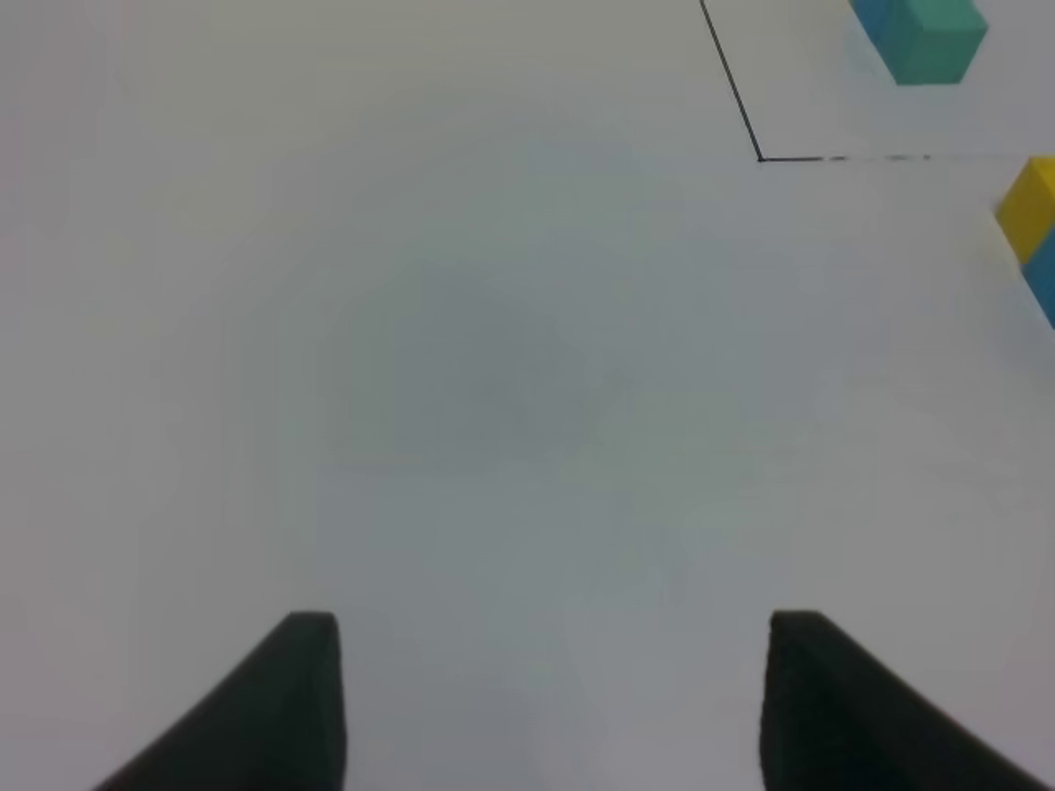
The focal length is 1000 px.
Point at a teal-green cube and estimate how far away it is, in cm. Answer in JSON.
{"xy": [932, 37], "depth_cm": 56.8}
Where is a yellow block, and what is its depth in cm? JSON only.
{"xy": [1027, 210], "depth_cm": 49.7}
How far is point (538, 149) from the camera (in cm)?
53.8
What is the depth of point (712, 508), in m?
0.404
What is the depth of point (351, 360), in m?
0.441
